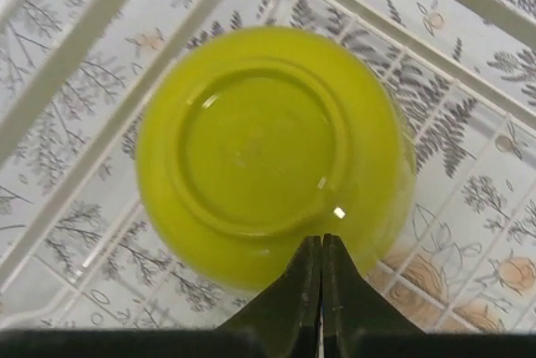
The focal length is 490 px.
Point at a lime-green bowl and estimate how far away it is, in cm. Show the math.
Location: (274, 144)
Edges: (139, 179), (404, 133)
Apparent size = sqrt((404 - 139)^2 + (179 - 133)^2) = 269 px
Real size ≈ 9.2 cm
Depth = focal length * real size / apparent size = 490 * 9.2 / 269 = 16.8 cm
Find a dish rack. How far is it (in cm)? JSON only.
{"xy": [478, 131], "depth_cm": 25.1}
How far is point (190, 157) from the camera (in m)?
0.163
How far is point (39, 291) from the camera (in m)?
0.254
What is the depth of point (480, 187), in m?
0.249
